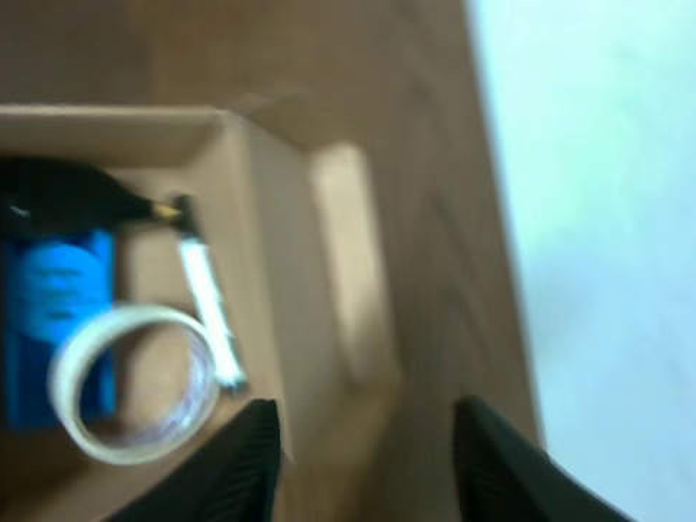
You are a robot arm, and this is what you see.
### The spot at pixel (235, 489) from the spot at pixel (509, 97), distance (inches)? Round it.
20

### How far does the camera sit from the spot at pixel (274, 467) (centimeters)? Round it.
9

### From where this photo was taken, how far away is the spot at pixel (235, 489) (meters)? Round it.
0.07

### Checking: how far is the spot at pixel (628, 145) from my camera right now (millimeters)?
397

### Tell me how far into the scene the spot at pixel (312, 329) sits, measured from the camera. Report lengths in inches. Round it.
13

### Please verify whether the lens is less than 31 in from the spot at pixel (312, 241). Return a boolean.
True

